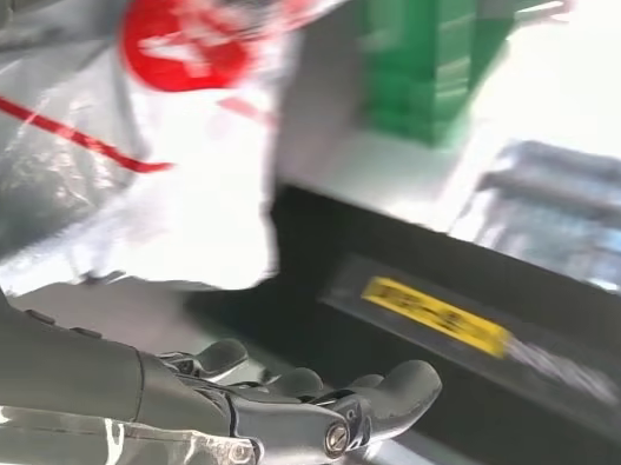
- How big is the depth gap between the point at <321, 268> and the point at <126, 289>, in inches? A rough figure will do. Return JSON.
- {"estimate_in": 2}
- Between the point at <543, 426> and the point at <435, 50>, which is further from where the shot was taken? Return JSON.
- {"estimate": "point at <435, 50>"}
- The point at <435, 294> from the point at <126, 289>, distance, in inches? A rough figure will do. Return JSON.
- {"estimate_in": 8}
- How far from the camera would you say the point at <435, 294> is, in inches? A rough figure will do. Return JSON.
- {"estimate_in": 14}
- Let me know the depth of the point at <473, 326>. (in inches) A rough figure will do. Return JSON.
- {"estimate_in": 13}
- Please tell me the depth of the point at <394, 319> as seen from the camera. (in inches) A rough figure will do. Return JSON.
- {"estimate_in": 14}
